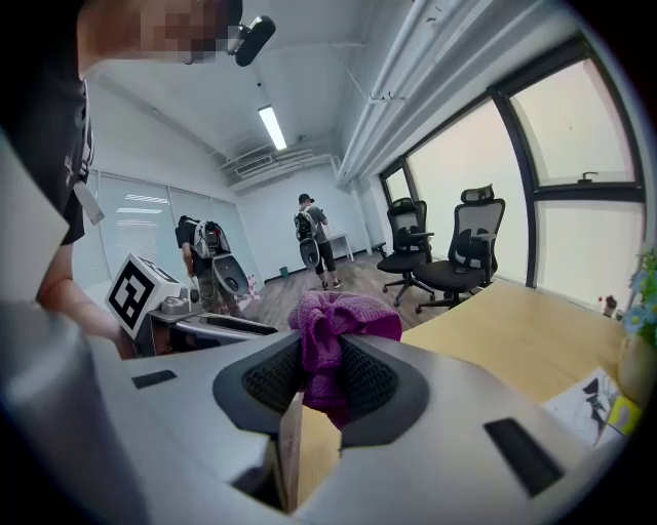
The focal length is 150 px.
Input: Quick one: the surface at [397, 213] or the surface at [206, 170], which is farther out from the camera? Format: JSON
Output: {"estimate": "surface at [206, 170]"}
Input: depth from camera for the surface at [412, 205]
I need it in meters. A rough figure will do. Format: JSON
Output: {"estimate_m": 1.5}
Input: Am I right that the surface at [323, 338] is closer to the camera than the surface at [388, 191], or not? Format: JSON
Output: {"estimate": true}
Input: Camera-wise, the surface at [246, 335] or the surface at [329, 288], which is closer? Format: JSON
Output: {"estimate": "surface at [246, 335]"}
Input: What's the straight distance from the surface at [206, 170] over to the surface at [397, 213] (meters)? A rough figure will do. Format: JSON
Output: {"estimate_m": 3.7}
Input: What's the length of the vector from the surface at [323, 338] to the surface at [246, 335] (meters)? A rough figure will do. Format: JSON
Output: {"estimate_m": 0.1}
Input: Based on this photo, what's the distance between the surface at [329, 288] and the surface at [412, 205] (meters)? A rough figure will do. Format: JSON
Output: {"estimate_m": 1.8}
